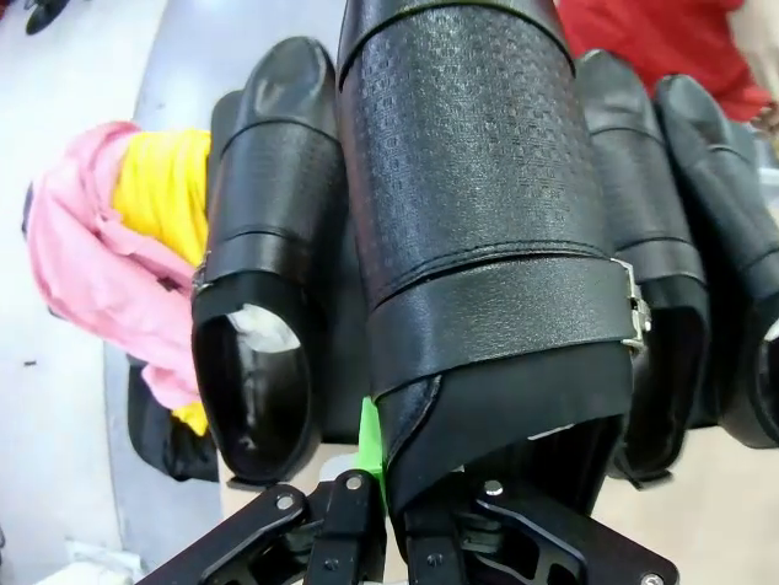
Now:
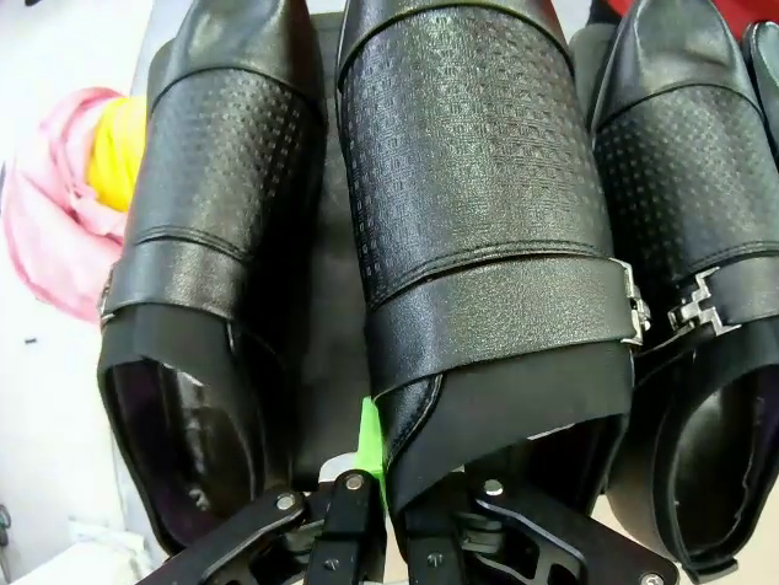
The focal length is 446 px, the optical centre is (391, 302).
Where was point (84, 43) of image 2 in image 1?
[86, 75]
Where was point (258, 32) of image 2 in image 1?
[307, 97]
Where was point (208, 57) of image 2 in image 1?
[270, 112]
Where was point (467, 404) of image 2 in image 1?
moved
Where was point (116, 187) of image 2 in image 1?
[139, 211]
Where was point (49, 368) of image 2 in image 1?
[49, 390]
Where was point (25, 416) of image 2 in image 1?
[22, 436]
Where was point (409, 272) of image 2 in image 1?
moved
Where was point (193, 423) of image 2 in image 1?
[248, 382]
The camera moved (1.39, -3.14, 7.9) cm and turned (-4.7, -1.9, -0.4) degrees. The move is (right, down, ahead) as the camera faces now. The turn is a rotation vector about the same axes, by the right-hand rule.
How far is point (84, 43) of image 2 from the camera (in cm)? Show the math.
Match in image 1: (86, 75)
Lens distortion: too large to triangulate
Estimated depth ≈ 132.7 cm
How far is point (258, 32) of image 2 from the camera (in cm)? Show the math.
Match in image 1: (307, 97)
Lens distortion: too large to triangulate
Estimated depth ≈ 15.5 cm
